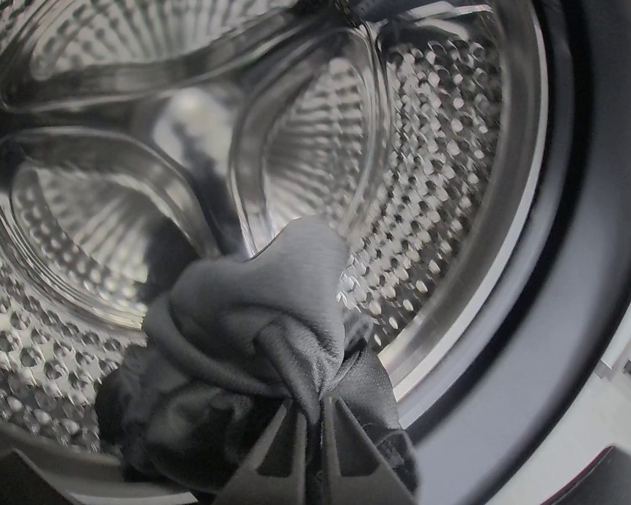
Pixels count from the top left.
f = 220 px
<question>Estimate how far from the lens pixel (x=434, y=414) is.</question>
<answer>3.6 inches</answer>
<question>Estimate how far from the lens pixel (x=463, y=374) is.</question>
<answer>3.8 inches</answer>
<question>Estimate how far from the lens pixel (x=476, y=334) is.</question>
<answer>4.1 inches</answer>
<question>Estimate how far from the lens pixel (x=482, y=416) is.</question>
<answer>3.0 inches</answer>
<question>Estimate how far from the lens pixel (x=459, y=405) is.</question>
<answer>3.4 inches</answer>
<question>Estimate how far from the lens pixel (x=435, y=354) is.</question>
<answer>4.4 inches</answer>
